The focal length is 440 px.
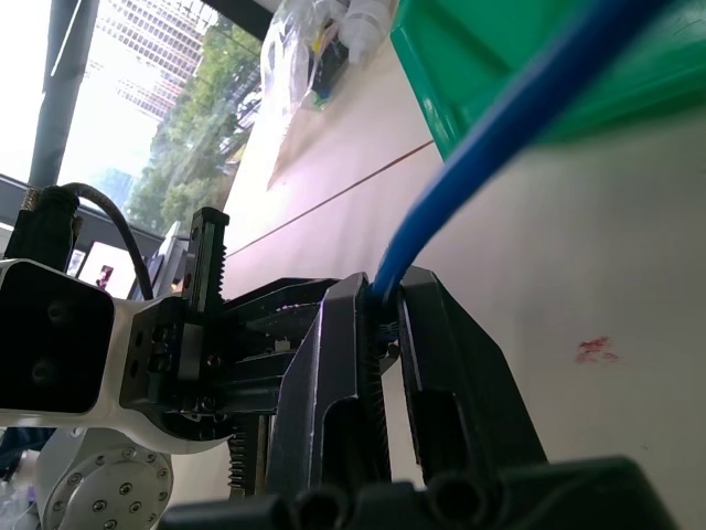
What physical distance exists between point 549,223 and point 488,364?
129 mm

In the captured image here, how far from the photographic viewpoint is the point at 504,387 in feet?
0.212

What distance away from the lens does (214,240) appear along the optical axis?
0.559 feet

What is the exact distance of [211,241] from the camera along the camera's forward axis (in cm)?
17.0

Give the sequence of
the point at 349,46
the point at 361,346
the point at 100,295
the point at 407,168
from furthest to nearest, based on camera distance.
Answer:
the point at 349,46
the point at 407,168
the point at 100,295
the point at 361,346

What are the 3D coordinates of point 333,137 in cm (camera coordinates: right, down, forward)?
(-1.4, -13.4, 45.8)

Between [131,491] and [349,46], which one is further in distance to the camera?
[349,46]

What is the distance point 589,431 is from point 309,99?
0.480m

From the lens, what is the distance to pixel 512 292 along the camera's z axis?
174 millimetres

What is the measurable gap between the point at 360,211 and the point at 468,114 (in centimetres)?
15.1

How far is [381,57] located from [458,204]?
0.432 m

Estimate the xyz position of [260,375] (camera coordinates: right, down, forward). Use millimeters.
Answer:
(-27, 35, 136)

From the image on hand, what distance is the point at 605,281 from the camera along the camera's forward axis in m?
0.149

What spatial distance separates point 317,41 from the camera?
0.461m

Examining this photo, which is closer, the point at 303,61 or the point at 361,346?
the point at 361,346

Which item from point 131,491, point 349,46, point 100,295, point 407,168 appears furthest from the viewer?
point 349,46

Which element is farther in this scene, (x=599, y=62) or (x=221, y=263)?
(x=221, y=263)

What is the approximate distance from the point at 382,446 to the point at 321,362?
0.016 meters

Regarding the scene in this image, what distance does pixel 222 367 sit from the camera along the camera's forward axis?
0.153m

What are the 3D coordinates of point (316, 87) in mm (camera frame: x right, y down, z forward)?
(-36, -207, 508)

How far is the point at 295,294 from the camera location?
13.5 cm

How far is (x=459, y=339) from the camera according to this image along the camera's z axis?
69 millimetres

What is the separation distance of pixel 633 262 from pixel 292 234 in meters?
0.319
